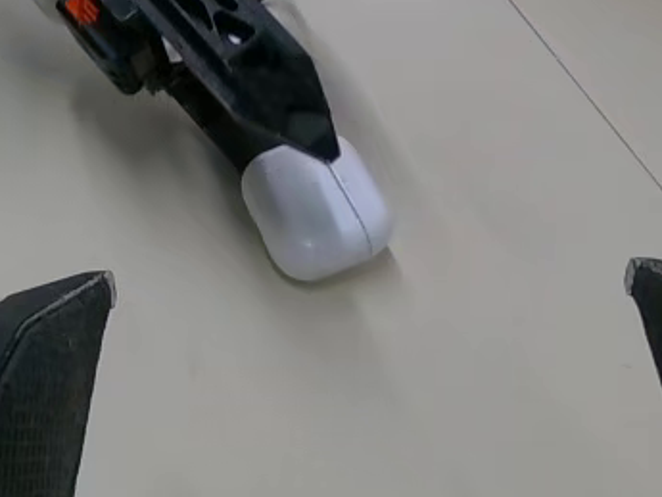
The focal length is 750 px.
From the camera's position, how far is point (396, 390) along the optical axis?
23.8 cm

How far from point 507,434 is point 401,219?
89mm

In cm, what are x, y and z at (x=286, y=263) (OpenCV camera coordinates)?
(-1.5, 0.5, 25.4)

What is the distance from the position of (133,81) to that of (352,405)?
130mm

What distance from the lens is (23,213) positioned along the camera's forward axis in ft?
0.83

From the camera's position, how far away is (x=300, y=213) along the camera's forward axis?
0.25 meters

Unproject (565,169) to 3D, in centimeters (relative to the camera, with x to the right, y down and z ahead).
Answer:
(10.1, -3.4, 32.5)

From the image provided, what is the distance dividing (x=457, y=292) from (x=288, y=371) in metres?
0.07

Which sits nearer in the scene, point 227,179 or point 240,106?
point 240,106

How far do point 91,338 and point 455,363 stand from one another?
17.0cm

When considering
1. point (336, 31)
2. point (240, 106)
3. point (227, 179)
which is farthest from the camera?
point (336, 31)

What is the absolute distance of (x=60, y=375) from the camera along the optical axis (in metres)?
0.08

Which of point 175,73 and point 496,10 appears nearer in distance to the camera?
point 175,73

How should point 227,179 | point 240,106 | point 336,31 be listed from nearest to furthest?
point 240,106 → point 227,179 → point 336,31

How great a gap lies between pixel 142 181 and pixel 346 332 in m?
0.09

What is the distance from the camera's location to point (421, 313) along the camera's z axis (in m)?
0.26

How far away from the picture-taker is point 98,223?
25.6cm

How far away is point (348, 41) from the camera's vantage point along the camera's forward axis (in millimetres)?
354

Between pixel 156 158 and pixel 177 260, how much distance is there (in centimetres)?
4.9

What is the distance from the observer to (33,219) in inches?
9.91

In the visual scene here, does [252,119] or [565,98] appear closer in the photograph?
[252,119]

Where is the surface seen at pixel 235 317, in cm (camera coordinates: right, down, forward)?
(-3.1, 2.2, 24.4)

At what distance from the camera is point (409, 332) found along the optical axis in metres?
0.25
